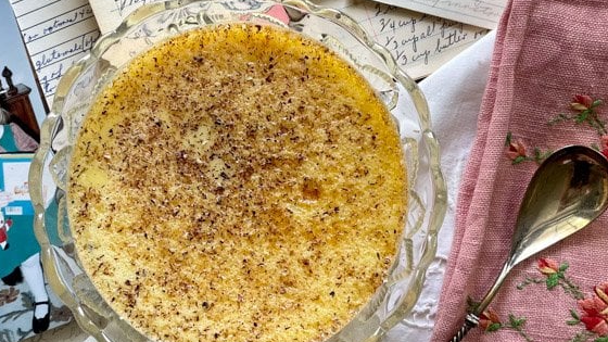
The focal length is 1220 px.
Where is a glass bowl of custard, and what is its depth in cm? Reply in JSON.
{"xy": [237, 193], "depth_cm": 43.9}
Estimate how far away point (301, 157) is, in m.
0.439
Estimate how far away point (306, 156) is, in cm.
43.9
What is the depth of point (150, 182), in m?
0.442
